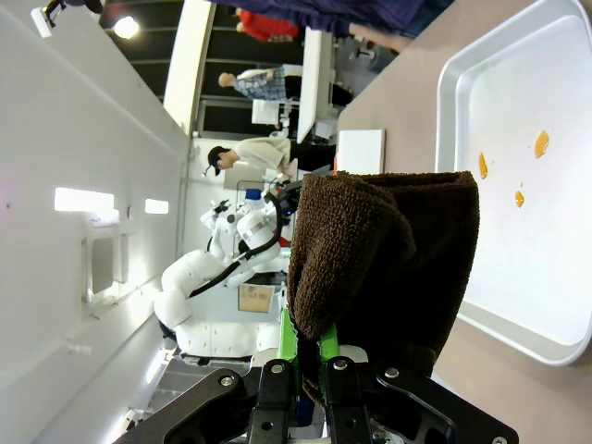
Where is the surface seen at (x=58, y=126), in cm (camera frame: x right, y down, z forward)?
(-175.6, -75.7, 198.5)

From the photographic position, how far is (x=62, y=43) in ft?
5.717

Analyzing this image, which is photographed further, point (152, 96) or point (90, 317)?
point (152, 96)

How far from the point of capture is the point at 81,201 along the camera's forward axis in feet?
8.128

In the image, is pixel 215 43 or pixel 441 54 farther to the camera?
pixel 215 43

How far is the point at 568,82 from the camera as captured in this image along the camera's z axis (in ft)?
0.769

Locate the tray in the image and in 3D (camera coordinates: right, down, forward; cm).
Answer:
(564,258), at (25.9, 2.9, 25.2)

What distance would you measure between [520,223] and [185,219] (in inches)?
244.14

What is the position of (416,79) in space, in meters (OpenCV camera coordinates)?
(0.237, -0.295, 0.594)

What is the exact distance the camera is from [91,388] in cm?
249.4

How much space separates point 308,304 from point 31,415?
2610 millimetres

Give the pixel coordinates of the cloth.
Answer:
(388, 249)

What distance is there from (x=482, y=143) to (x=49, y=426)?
9.577 ft

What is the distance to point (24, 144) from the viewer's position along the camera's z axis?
5.265ft

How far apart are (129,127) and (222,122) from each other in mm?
3377

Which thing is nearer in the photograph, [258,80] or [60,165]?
[60,165]

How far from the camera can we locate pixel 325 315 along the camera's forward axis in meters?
0.115

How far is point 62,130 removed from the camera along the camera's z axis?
2.042 m

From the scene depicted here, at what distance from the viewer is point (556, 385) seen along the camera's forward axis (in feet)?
0.766
